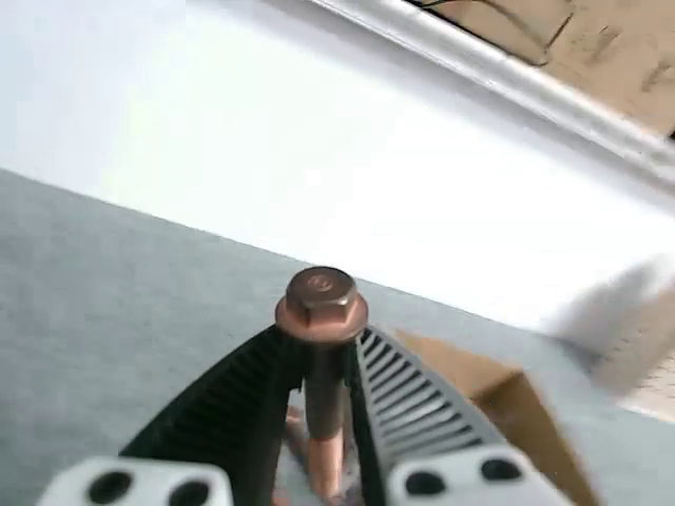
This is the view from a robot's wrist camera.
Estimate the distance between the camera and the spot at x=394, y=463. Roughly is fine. 79 millimeters
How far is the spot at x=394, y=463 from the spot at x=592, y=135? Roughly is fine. 533 millimeters
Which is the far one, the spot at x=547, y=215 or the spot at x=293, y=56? the spot at x=547, y=215
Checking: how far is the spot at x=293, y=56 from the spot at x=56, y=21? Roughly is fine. 207 millimeters
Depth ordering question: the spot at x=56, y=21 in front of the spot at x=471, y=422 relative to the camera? no
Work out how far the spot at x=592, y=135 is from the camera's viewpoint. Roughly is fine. 514 millimeters
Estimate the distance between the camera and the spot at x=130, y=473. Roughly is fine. 73 millimeters
